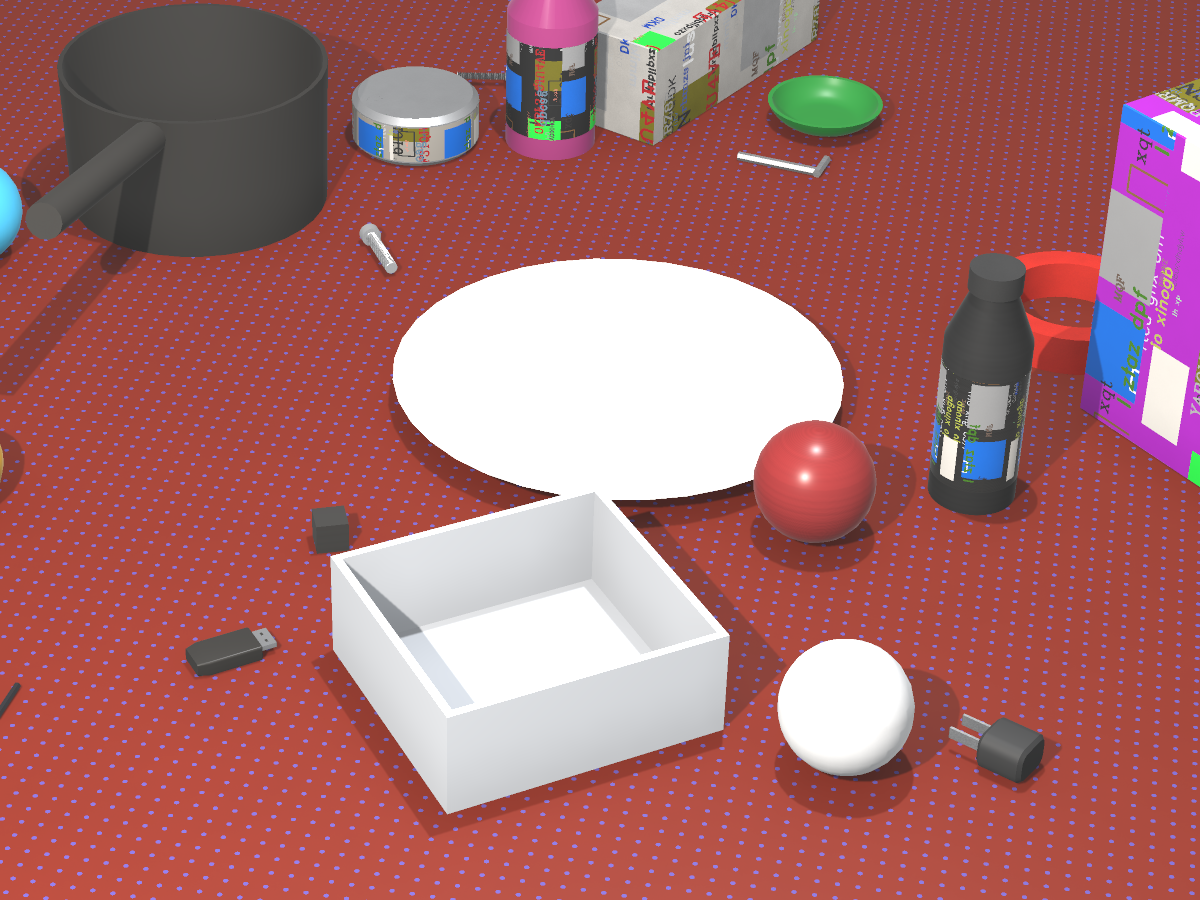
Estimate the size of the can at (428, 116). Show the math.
True size ≈ 8.3 cm
Endpoints: (352, 116), (478, 116)
Size in pixels = 478 - 352 = 126 px
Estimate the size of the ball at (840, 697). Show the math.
True size ≈ 6.6 cm
Endpoints: (815, 646), (876, 768)
Size in pixels = √((876 - 815)² + (768 - 646)²) = 136 px
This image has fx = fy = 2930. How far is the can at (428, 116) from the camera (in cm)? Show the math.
Distance = focal length × true size / size in pixels = 2930 × 8.3 / 126 = 193.0 cm
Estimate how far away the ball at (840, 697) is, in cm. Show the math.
Distance = focal length × true size / size in pixels = 2930 × 6.6 / 136 = 142.2 cm
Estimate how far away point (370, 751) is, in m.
1.44
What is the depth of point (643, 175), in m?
1.95
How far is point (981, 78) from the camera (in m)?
2.08
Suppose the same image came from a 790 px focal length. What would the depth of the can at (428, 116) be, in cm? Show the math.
Distance = focal length × true size / size in pixels = 790 × 8.3 / 126 = 52.0 cm
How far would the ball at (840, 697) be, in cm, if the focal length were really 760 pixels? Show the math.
Distance = focal length × true size / size in pixels = 760 × 6.6 / 136 = 36.9 cm
